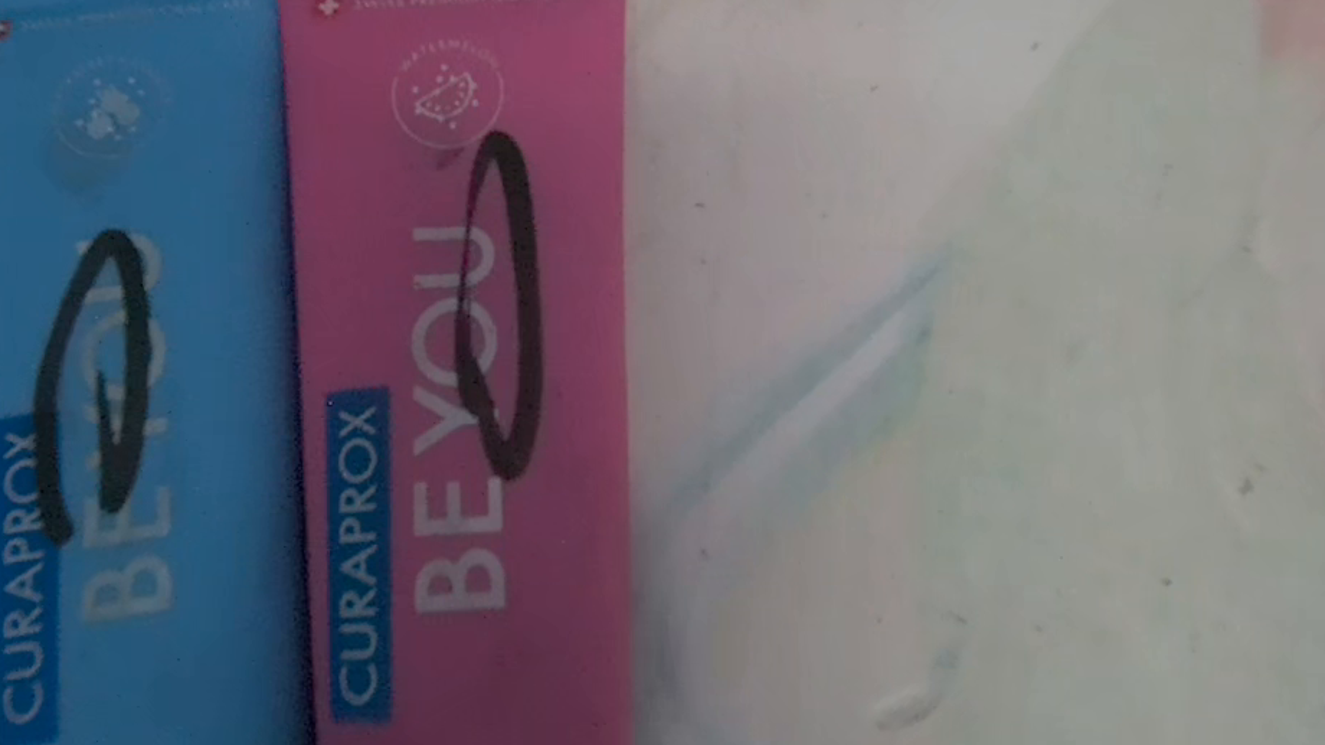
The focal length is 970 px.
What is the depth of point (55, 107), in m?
0.11
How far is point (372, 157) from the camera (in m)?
0.11
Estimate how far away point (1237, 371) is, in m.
0.12
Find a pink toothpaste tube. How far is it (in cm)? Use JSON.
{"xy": [448, 39], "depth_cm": 11.1}
